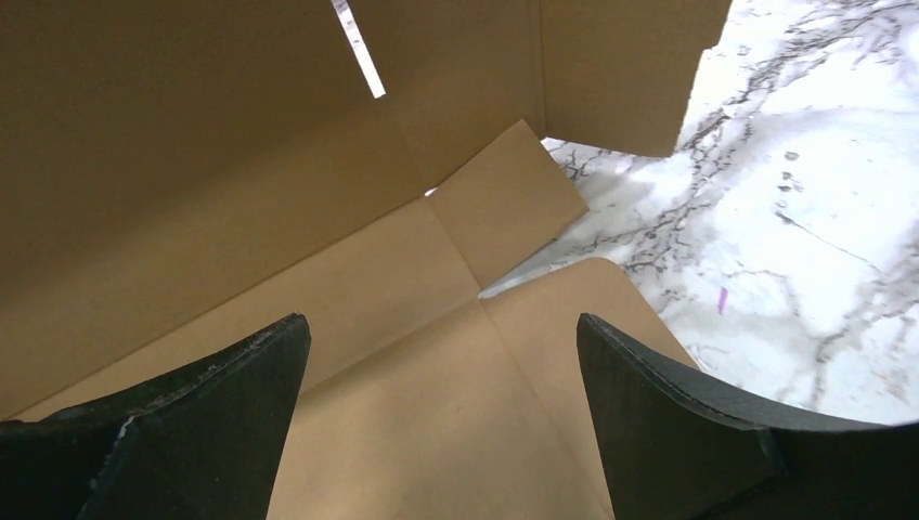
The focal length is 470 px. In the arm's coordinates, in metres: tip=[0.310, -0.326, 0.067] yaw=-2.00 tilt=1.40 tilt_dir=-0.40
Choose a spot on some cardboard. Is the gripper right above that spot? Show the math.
Cardboard: pixel (218, 178)
Going straight down, the gripper lands at: (462, 371)
Gap right in the image: about -0.080 m
Gap up in the image: about 0.055 m
Image right, in the arm's axes = (cos(yaw), sin(yaw)) = (cos(-2.00), sin(-2.00)) = (-0.416, -0.909)
Image up, in the arm's axes = (-sin(yaw), cos(yaw)) = (0.909, -0.416)
Move = gap right * image right + gap up * image up = -0.080 * (-0.416, -0.909) + 0.055 * (0.909, -0.416) = (0.083, 0.050) m
Target = tip + move = (0.310, -0.326) + (0.083, 0.050) = (0.393, -0.276) m
Length of the move = sqrt(0.083^2 + 0.050^2) = 0.097 m
Lined up (within 0.02 m)? 0.097 >= 0.02, so no
